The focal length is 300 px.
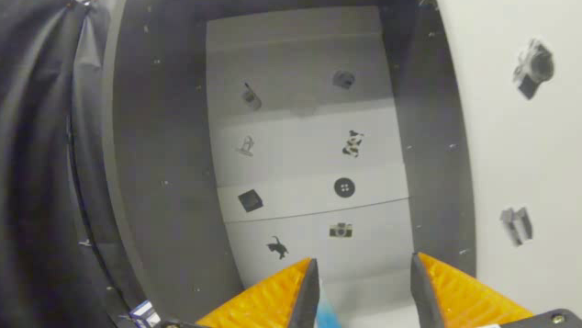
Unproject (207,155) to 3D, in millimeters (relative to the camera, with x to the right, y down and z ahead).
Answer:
(-151, -15, 530)

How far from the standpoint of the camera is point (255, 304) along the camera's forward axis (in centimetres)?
10.9

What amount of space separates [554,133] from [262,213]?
1.600 feet

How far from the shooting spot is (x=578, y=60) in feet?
0.350

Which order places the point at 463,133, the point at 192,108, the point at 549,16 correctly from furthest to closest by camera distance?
the point at 192,108 → the point at 463,133 → the point at 549,16

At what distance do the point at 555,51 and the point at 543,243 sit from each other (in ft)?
0.556

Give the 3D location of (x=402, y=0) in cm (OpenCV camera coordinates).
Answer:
(15.8, -28.9, 37.4)

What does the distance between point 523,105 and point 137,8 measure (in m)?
0.412

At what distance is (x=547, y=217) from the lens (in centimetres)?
16.2

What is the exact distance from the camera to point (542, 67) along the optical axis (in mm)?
142

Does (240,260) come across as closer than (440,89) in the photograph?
No

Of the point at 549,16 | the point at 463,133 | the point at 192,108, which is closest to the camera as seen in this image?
the point at 549,16

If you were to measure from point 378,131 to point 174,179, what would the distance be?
379 mm

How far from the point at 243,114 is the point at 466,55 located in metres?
0.411

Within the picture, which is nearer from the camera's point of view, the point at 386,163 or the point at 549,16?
the point at 549,16

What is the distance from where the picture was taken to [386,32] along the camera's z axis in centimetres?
50.3

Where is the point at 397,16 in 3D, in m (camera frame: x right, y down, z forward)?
(0.163, -0.280, 0.416)

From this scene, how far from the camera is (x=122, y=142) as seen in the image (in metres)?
0.263

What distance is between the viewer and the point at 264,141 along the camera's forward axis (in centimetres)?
55.7

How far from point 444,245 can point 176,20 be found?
57.1 cm

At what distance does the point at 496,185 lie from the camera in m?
0.230

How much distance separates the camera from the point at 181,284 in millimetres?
315

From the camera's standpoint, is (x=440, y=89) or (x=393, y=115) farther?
(x=393, y=115)
